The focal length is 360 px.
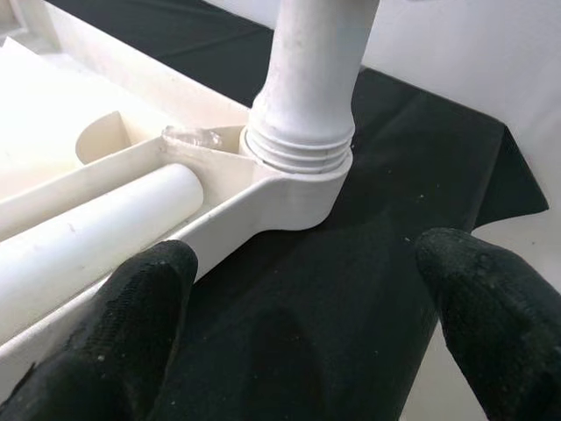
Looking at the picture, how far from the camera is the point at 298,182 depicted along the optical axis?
17.2cm

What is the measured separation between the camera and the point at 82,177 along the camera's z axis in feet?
0.528

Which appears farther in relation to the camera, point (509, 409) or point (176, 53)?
point (176, 53)

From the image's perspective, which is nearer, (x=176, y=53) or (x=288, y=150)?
(x=288, y=150)

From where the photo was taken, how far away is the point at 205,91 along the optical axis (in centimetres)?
20.8

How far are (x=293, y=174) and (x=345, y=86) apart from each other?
46 millimetres

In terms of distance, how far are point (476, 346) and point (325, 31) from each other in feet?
0.393

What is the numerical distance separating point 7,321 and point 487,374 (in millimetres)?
134

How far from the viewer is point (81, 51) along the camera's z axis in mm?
287

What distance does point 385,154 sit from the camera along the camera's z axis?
0.277 meters

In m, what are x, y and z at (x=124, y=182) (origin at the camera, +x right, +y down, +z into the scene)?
(-0.079, -0.013, 0.175)

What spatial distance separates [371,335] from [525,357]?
10.7 centimetres

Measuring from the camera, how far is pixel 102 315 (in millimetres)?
64

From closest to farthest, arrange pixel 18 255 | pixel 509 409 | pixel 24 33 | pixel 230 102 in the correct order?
pixel 509 409 < pixel 18 255 < pixel 230 102 < pixel 24 33

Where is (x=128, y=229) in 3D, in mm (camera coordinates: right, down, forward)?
(-66, 8, 150)

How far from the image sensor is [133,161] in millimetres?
178

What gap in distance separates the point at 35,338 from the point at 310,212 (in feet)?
0.423

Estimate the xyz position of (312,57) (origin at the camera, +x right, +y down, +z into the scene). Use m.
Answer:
(0.012, -0.062, 0.145)

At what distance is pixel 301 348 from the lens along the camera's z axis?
0.153 meters

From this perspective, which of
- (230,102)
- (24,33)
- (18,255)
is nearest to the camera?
(18,255)

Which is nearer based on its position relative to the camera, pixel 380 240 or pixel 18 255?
pixel 18 255

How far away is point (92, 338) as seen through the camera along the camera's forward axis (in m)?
0.060

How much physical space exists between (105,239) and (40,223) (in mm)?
31
